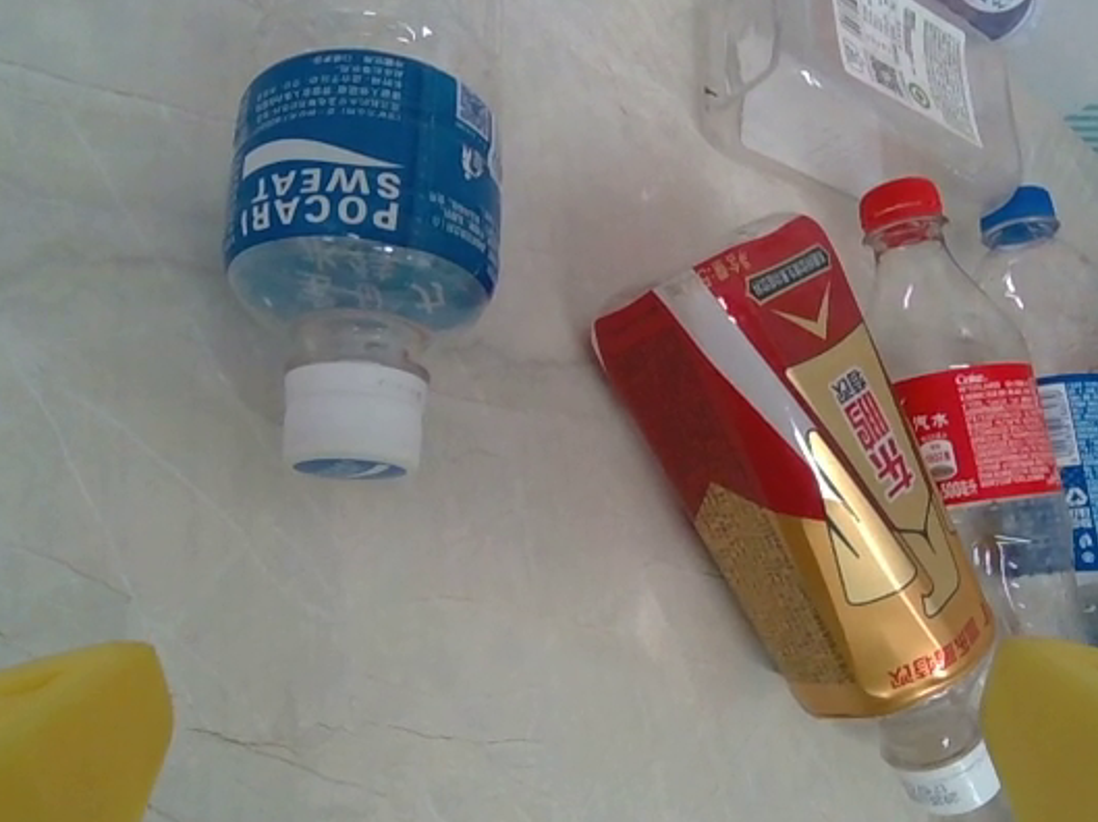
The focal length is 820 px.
What's the actual width across the red-and-gold bottle located at (808,478)? Round it.

7 centimetres

At what distance from the camera does the Pocari Sweat bottle located at (362,187) appear? Round it.

17 centimetres

Camera distance of the red-and-gold bottle located at (808,478)? Round it.

22 centimetres

